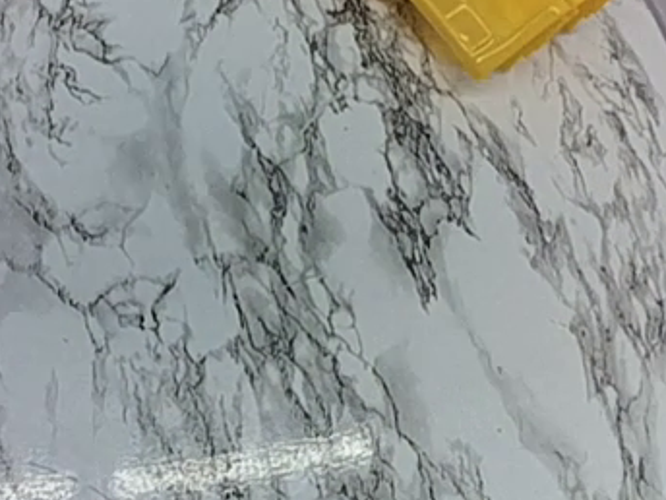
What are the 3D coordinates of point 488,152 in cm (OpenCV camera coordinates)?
(9.8, -6.1, 41.0)

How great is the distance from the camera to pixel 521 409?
1.171ft

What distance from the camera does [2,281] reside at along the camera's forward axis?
284mm

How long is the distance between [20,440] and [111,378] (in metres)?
0.051

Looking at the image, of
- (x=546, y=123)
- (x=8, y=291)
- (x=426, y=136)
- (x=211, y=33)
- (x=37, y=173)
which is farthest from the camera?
(x=546, y=123)

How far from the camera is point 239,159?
0.347 metres

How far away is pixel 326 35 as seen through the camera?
39.6 centimetres

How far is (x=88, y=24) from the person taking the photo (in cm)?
34.4

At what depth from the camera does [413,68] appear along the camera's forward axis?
0.412 m

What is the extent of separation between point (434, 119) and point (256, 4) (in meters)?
0.130

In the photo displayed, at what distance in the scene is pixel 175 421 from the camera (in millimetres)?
292

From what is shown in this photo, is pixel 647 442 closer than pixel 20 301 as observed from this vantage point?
No

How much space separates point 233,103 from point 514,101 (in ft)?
0.637

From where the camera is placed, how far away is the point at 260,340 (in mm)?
319

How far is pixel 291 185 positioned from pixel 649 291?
256 mm

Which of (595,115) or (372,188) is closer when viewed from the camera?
(372,188)

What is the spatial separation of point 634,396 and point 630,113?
219mm

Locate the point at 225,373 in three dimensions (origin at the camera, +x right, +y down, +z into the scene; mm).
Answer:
(-50, 58, 308)

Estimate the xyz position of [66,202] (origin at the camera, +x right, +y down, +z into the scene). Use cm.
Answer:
(-12.9, -2.3, 30.7)

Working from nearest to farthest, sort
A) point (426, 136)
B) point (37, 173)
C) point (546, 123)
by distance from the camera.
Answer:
point (37, 173) < point (426, 136) < point (546, 123)

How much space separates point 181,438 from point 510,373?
0.183 m

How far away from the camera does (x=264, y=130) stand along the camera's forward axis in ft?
1.176
